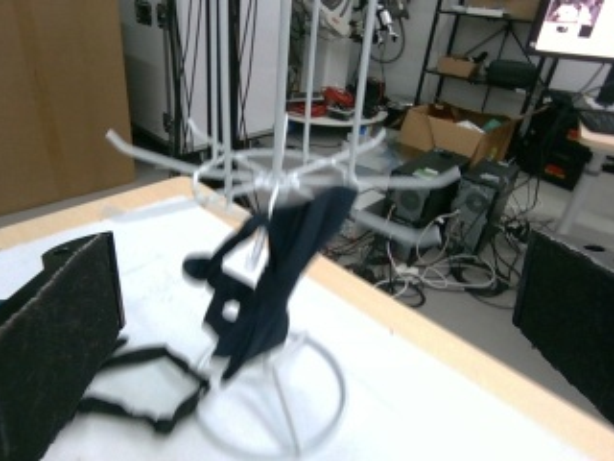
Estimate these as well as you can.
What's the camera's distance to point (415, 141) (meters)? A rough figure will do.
2.59 meters

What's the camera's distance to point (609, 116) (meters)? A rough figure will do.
1.29 meters

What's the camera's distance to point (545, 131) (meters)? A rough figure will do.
2.46 meters

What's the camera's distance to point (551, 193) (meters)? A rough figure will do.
2.45 meters

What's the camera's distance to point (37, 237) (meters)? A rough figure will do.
0.53 meters

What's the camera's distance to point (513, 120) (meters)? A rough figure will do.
2.53 meters

